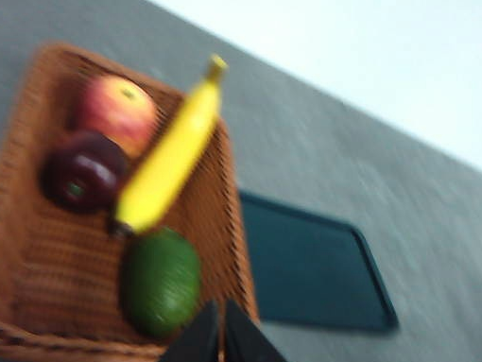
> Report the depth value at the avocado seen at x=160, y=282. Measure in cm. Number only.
29.9
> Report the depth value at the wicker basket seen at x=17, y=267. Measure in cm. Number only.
29.5
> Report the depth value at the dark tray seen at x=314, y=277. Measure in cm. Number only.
48.8
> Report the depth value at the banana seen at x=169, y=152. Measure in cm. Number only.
38.7
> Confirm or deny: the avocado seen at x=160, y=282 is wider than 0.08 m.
no
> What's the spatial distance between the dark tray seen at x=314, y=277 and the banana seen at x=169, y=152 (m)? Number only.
0.223
